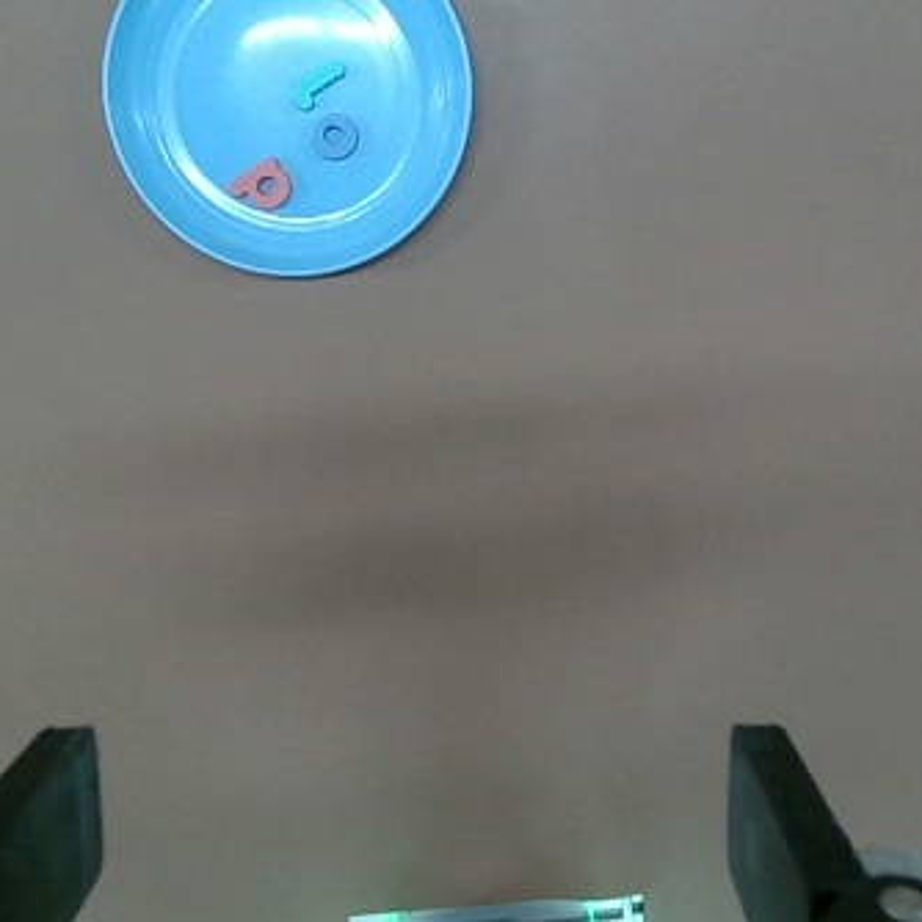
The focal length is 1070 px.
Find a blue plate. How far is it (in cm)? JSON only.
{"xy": [211, 26], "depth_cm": 58.2}
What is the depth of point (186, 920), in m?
0.699
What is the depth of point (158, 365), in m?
0.624
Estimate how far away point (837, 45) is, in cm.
59.9
